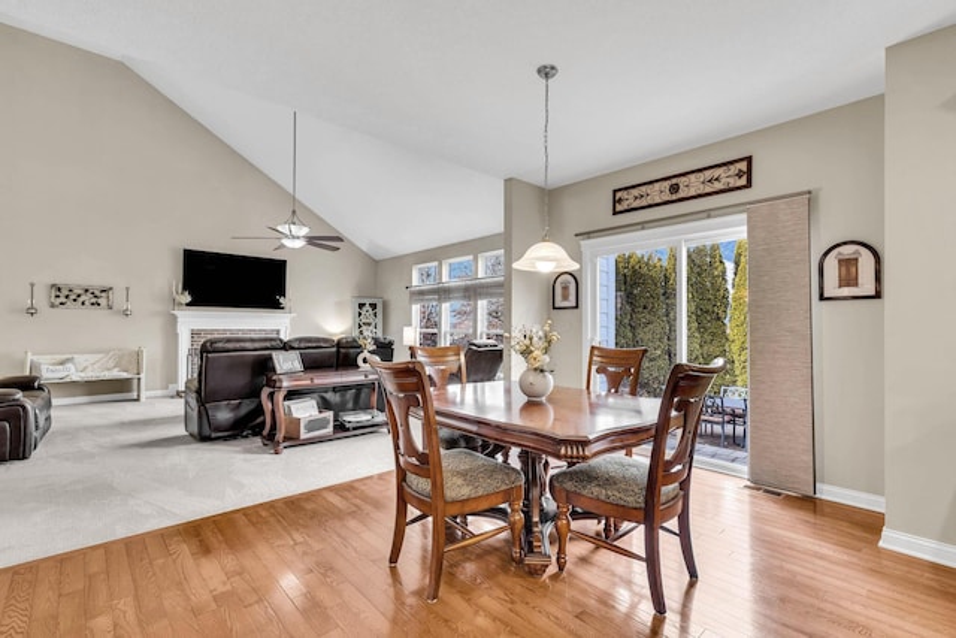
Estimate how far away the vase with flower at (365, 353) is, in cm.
491.4
